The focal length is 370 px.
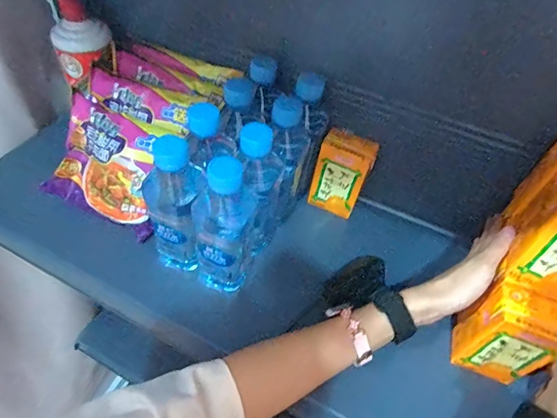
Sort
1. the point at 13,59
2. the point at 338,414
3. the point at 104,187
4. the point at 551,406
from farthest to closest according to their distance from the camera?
the point at 13,59
the point at 104,187
the point at 338,414
the point at 551,406

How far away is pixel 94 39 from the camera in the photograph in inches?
19.94

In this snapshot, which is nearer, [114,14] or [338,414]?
[338,414]

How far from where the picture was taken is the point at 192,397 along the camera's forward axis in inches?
11.48

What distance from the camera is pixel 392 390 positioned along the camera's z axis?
0.400 metres

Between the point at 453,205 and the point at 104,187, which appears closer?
the point at 104,187

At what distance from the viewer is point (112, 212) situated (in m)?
0.464

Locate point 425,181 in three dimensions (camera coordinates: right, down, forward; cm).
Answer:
(20.5, -3.6, 53.7)

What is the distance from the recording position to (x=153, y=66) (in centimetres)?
53.0

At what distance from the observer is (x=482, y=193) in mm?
514

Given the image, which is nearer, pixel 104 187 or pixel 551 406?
pixel 551 406

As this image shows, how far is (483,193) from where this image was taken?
1.685 feet

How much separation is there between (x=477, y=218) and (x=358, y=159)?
191 millimetres

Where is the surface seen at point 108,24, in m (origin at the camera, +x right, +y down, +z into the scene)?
(-0.221, -0.238, 0.499)

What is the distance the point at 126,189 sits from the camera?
0.457 metres

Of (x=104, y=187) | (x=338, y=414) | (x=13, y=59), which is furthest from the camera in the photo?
(x=13, y=59)

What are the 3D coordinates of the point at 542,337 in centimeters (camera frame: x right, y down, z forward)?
(23.9, 11.7, 34.1)

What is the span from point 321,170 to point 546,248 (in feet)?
0.854

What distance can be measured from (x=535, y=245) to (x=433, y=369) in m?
0.171

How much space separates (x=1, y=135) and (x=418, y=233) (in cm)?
66.4

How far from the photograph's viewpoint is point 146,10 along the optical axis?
1.623ft

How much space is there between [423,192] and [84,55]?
49.7cm

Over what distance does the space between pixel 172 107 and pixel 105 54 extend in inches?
5.27
